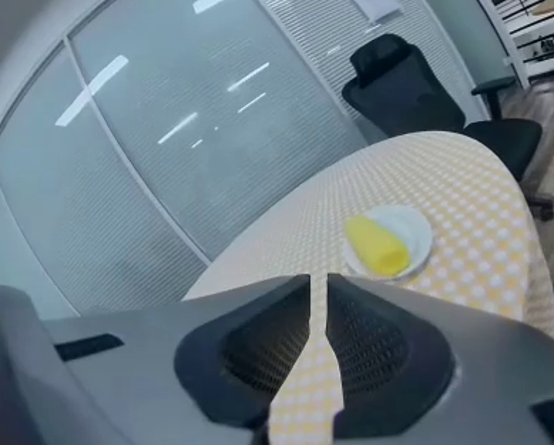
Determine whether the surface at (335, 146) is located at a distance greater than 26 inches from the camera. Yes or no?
yes
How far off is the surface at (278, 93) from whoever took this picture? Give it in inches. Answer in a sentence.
The camera sees the surface at (278, 93) at a depth of 37.3 inches.
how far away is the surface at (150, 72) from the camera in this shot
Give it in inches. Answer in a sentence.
From the look of it, the surface at (150, 72) is 34.4 inches from the camera.
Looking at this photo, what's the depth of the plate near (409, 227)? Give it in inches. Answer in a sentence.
Seen from the camera, the plate near (409, 227) lies at a depth of 10.6 inches.
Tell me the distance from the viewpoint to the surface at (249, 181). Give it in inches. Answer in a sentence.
The surface at (249, 181) appears at a camera distance of 42.0 inches.
